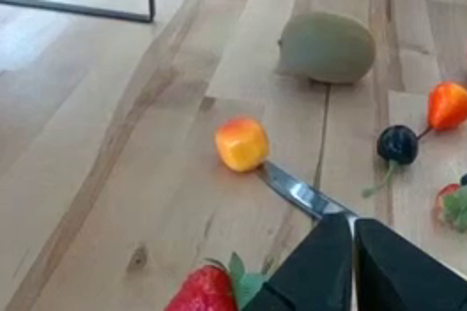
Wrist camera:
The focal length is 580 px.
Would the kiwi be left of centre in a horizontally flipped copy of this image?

Yes

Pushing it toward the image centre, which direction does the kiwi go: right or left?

Left

